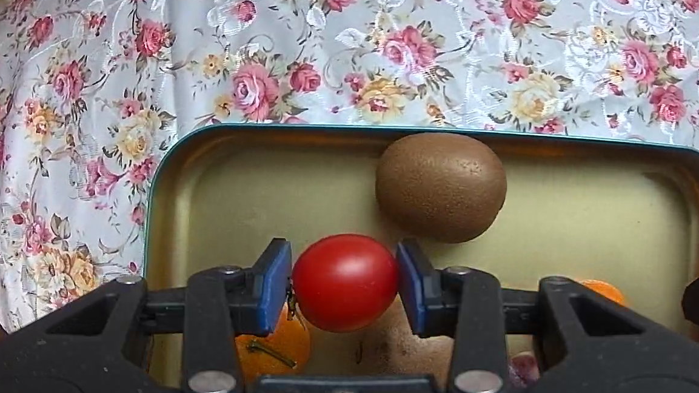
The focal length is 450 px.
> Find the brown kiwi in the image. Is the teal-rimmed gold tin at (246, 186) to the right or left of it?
Left
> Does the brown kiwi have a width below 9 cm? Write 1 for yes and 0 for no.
1
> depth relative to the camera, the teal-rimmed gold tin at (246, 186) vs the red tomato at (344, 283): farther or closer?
Farther
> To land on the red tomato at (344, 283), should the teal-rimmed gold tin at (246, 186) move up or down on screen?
Down
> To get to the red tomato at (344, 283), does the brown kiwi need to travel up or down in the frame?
Down
